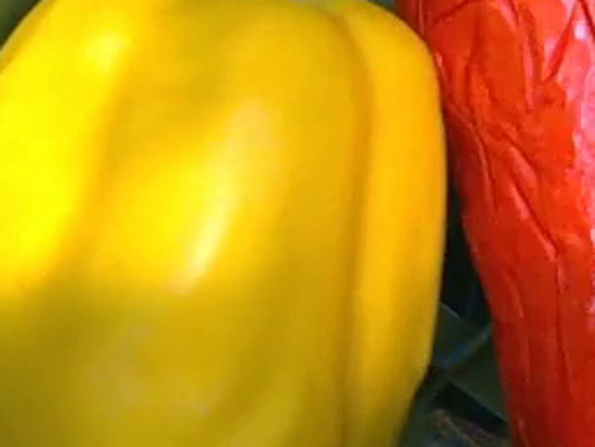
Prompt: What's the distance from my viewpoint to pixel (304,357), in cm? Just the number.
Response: 11.6

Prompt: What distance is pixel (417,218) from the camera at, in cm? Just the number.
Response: 12.7

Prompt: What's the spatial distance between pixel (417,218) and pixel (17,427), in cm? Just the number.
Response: 5.5

